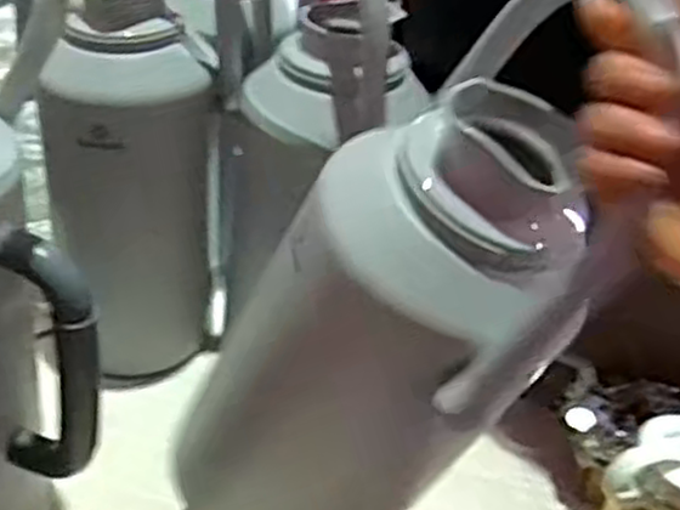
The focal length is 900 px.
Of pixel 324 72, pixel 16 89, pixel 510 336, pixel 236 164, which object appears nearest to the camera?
pixel 510 336

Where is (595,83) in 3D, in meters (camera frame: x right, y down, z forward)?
(0.106, -0.072, 0.380)

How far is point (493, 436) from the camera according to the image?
0.839m

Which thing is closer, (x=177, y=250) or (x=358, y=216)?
(x=358, y=216)

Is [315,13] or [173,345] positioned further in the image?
[173,345]

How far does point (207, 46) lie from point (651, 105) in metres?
0.463

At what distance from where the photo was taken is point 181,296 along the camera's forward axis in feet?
2.662

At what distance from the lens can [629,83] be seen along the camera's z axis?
36.7cm

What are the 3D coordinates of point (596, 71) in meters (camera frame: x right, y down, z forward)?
(0.106, -0.077, 0.380)

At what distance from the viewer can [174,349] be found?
2.687 ft

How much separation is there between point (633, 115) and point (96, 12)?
1.541 ft

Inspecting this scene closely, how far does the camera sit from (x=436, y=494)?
787 mm

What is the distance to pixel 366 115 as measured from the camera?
0.647 metres

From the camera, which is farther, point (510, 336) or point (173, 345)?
point (173, 345)

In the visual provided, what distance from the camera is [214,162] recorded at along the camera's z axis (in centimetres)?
82.3

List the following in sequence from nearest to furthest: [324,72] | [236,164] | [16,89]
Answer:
[16,89] → [324,72] → [236,164]

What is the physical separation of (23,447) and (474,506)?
0.379 m

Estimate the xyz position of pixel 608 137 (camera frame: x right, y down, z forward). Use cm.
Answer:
(10.8, -4.8, 37.1)

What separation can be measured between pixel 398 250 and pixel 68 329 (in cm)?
21.1

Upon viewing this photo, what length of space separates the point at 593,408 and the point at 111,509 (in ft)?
1.288

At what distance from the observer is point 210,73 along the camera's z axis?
0.741 m

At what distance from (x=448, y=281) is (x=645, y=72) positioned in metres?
0.137

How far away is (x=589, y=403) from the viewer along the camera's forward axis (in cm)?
77.2
